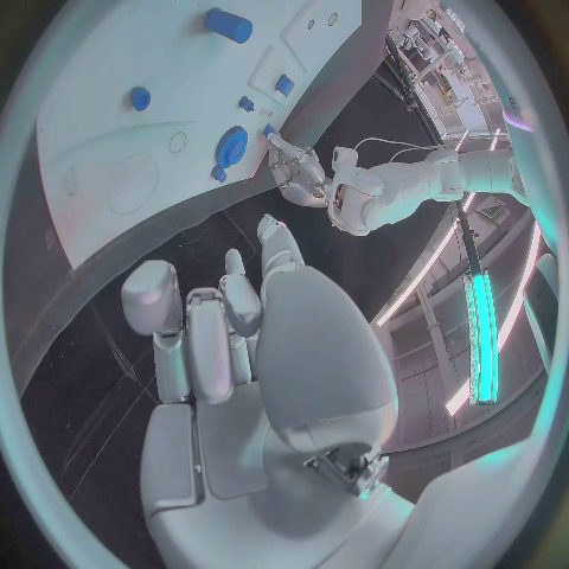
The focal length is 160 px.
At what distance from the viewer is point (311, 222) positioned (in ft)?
3.101

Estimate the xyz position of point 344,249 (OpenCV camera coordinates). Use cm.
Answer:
(42.5, -18.1, 98.8)

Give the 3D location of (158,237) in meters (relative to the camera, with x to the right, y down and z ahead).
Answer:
(-0.203, -0.063, 0.222)

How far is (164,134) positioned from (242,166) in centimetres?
21.1

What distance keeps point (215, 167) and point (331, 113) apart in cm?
50.7

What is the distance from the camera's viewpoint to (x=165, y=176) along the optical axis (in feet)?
0.505

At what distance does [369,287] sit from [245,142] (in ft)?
3.718

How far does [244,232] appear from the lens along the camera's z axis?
92.1 centimetres

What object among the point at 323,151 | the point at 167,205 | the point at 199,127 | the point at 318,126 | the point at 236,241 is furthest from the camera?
the point at 236,241

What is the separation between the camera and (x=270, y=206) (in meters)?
0.923

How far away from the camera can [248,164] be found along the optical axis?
1.042 ft

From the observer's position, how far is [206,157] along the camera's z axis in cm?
19.6

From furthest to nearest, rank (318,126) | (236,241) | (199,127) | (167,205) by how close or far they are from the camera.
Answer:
(236,241), (318,126), (167,205), (199,127)

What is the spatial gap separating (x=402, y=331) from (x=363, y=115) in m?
3.037

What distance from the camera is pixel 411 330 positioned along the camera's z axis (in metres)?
2.259

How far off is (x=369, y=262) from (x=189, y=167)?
1.109 m

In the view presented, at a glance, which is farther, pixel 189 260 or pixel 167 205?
pixel 189 260

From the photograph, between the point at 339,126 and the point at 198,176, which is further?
the point at 339,126

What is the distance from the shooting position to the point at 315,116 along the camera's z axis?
0.385 metres

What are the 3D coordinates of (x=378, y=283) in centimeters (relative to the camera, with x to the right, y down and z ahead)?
(73.3, -0.1, 105.1)

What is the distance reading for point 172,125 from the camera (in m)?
0.112

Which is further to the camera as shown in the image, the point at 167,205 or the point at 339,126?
the point at 339,126

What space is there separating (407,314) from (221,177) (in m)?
3.422
